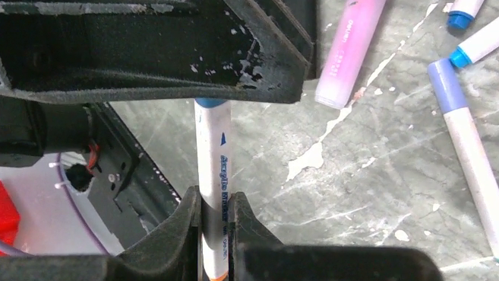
[request] What is the longest measurement of the blue cap at pixel (x=450, y=98)?
[reply] Approx. 3 centimeters.
[request] Tell me which of the white marker at pixel (x=211, y=110) and the blue cap at pixel (x=450, y=98) sits nearer to the lens.
[reply] The white marker.
